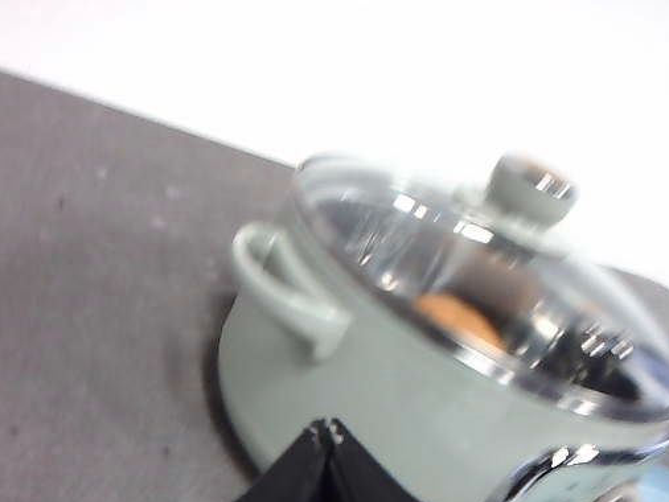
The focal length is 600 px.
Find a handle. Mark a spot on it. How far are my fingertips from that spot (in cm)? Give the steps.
Where the fingertips would meet: pixel (325, 438), depth: about 13.3 cm
Handle: pixel (294, 297), depth: about 25.0 cm
Forward = object depth - fingertip depth = 25.0 - 13.3 = 11.7 cm
Right of the fingertips: about -1.3 cm
Down from the fingertips: about -3.5 cm
Total distance = sqrt(forward^2 + right^2 + down^2) = sqrt(11.7^2 + (-1.3)^2 + (-3.5)^2) = 12.3 cm
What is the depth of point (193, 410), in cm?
35.5
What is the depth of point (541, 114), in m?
0.89
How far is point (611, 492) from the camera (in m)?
0.27
